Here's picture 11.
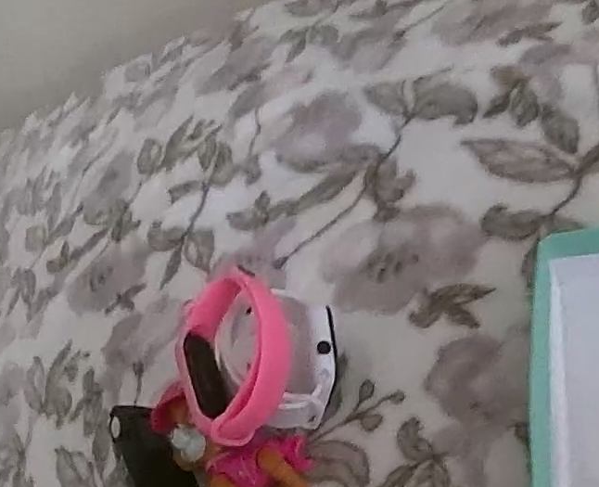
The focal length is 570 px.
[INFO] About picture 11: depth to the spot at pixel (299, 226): 30.6 cm
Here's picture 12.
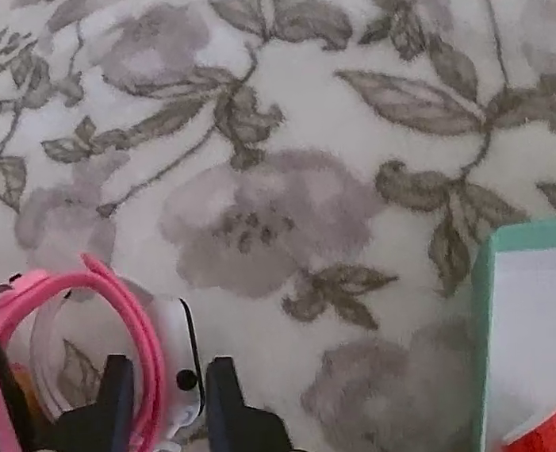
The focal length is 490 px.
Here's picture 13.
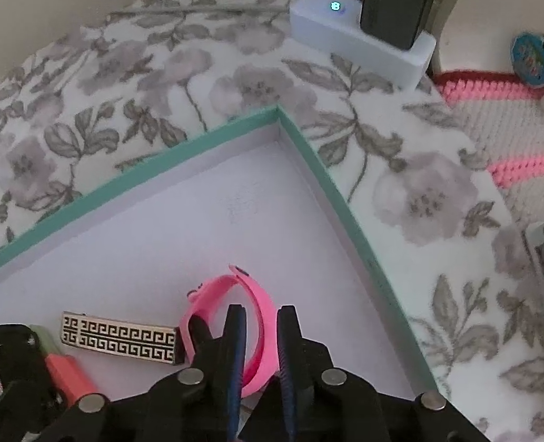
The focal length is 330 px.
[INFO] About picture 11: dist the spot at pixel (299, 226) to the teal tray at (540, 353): 16.2 cm
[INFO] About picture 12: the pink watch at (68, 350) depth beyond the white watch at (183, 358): 3.5 cm
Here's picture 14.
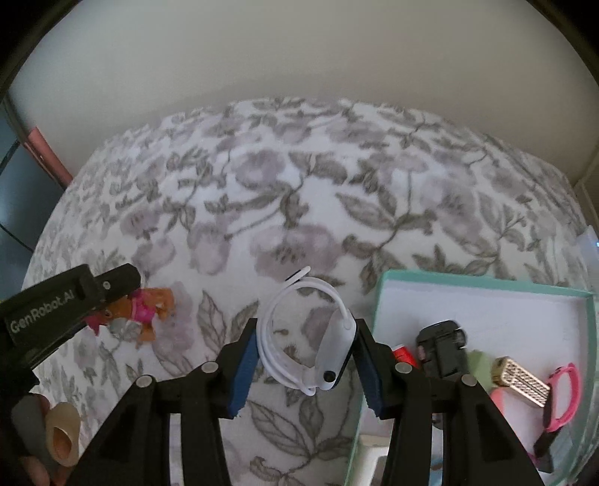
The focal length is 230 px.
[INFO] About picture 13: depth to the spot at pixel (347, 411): 6.3 cm
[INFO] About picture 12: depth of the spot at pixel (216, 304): 16.3 cm
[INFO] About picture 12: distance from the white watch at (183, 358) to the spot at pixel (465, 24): 17.3 cm
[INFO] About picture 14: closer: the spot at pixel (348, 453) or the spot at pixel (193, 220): The spot at pixel (348, 453)
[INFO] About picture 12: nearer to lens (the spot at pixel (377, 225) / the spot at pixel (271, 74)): The spot at pixel (377, 225)
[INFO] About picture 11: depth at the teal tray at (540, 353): 17.1 cm
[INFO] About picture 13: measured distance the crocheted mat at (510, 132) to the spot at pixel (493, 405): 21.5 cm
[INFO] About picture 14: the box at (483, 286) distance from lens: 13.8 cm
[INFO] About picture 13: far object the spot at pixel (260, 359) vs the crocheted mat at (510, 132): The crocheted mat at (510, 132)
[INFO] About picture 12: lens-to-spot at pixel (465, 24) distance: 18.7 cm
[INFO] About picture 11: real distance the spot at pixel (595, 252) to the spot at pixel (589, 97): 10.5 cm
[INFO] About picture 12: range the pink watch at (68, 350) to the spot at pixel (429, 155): 15.1 cm
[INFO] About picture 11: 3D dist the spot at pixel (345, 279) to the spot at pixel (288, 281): 3.3 cm
